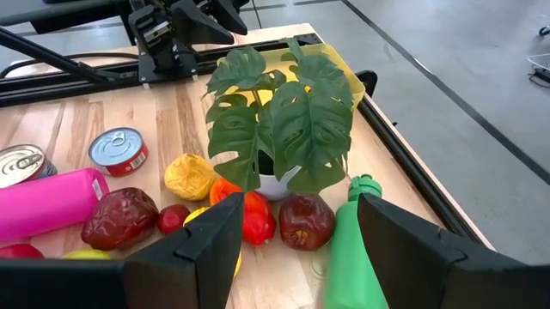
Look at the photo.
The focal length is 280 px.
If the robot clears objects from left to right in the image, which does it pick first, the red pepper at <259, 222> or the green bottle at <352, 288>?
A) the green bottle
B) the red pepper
B
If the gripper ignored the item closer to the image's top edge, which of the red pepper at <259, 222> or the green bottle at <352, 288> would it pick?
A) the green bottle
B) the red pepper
A
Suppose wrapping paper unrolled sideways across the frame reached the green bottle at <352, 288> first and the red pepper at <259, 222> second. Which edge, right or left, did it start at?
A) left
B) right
B
